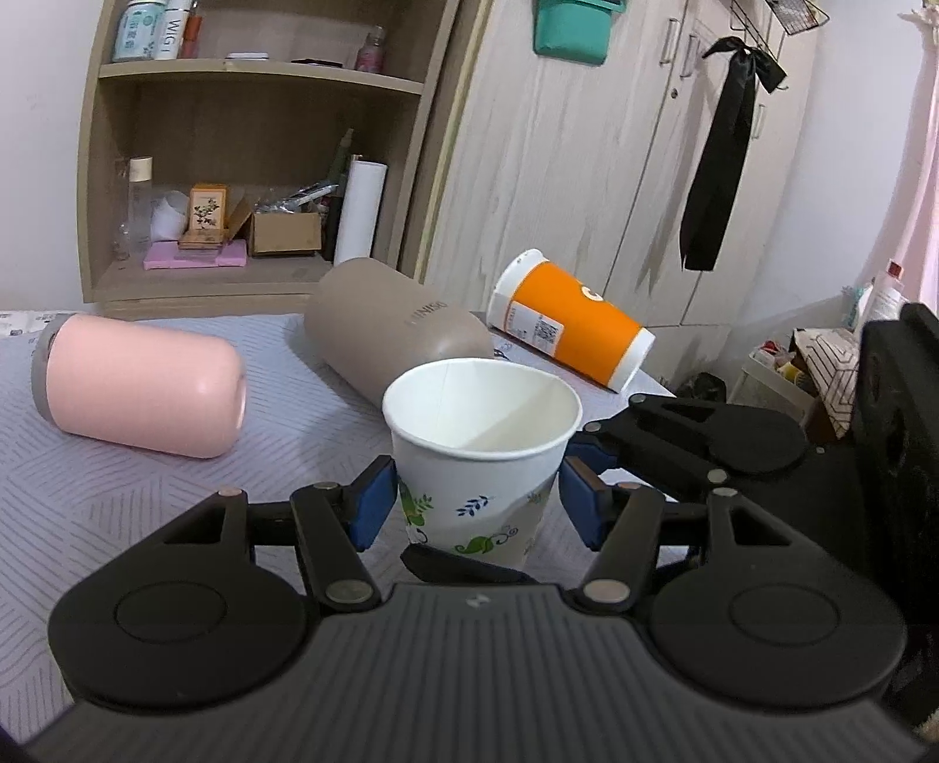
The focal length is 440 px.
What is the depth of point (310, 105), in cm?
68.3
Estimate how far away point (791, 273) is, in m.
1.07
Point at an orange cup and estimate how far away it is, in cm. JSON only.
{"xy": [539, 303], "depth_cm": 36.2}
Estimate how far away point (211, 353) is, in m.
0.18
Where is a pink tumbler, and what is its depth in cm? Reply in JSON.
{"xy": [138, 385], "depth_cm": 15.4}
